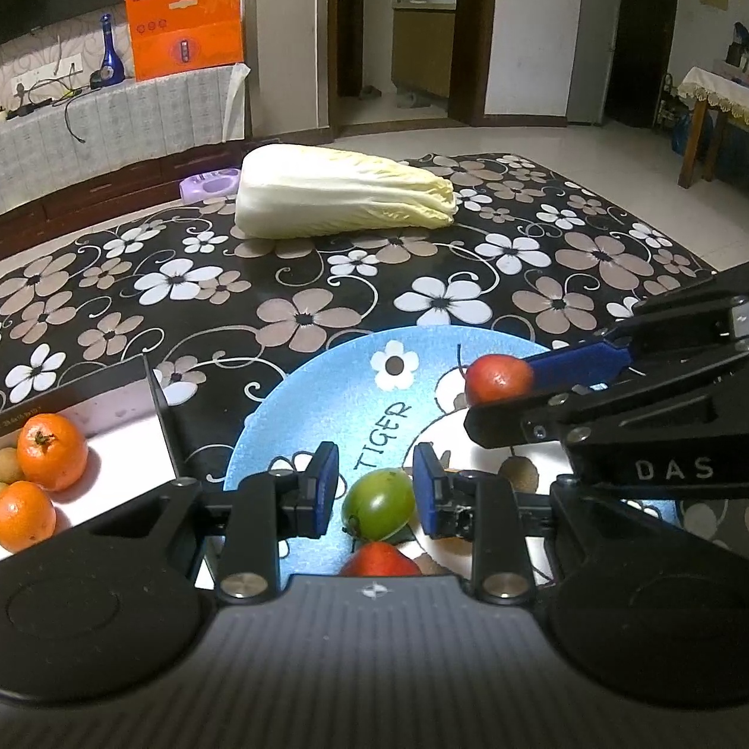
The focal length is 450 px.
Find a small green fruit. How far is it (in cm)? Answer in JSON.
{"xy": [381, 506], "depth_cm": 17.3}
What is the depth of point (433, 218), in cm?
38.7
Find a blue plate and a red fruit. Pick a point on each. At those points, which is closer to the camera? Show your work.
Blue plate: at (318, 405), depth ≈ 22.4 cm
Red fruit: at (496, 378), depth ≈ 17.1 cm
Depths: 17.1 < 22.4
Answer: red fruit
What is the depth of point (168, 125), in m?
1.33
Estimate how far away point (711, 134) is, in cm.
214.5
